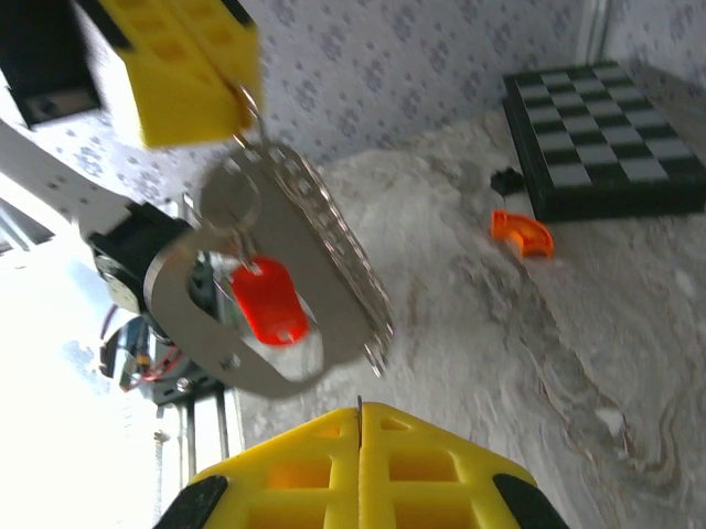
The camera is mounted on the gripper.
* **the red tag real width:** 2.1 cm
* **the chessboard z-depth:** 53.2 cm
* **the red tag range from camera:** 16.2 cm
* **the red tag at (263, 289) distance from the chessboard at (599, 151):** 52.5 cm
